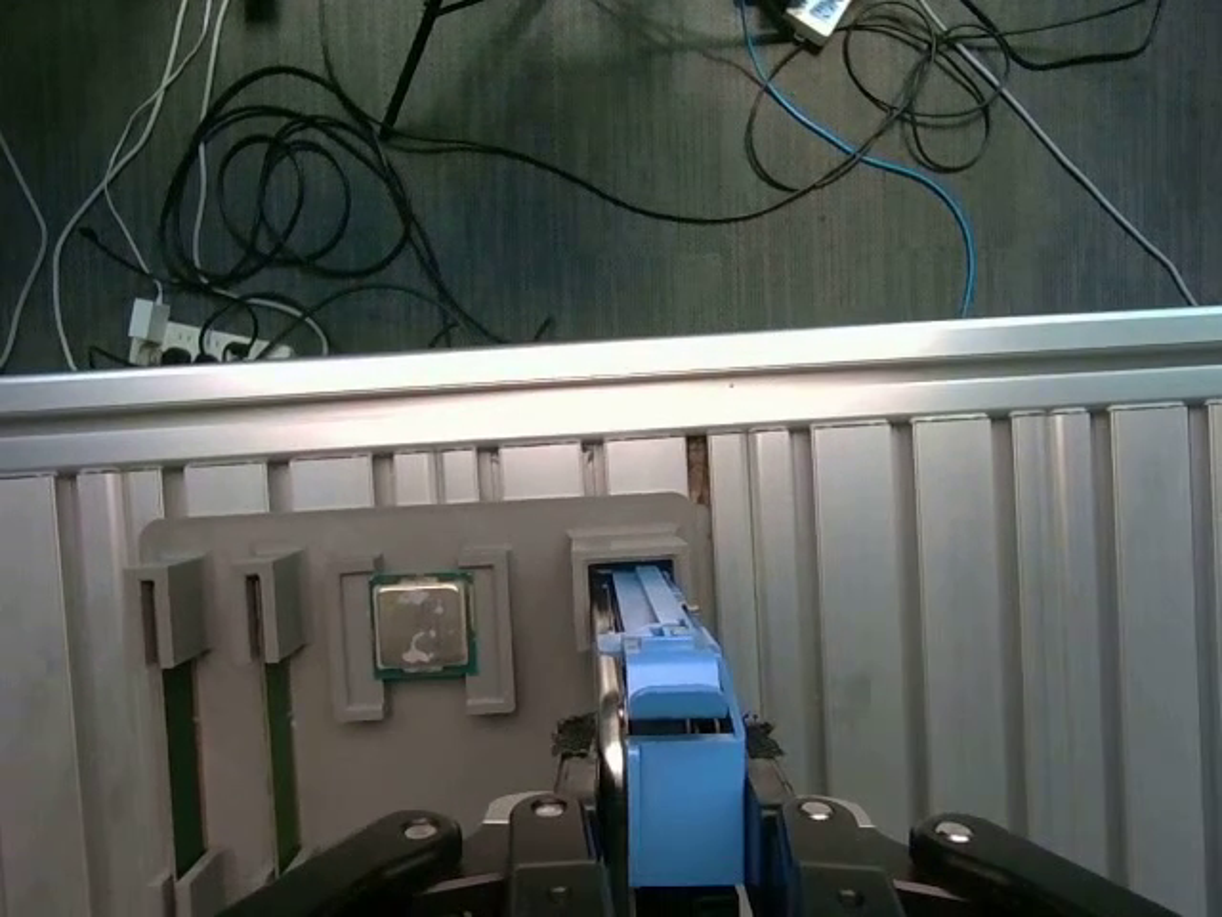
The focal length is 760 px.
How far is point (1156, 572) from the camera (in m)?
0.296
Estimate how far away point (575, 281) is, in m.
1.120
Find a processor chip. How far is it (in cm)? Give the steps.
Pixel: (422, 627)
Edges: (420, 576), (425, 677)
Size in the image = √((425 − 420)² + (677 − 576)²) = 101 px
Actual size ≈ 3.7 cm
Distance from the camera = focal length × actual size ÷ size in the image = 760 × 3.7 ÷ 101 = 27.8 cm
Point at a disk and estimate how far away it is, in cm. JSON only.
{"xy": [669, 660], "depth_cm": 14.2}
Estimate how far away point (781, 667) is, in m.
0.293
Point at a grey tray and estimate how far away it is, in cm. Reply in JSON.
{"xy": [518, 526], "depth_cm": 28.2}
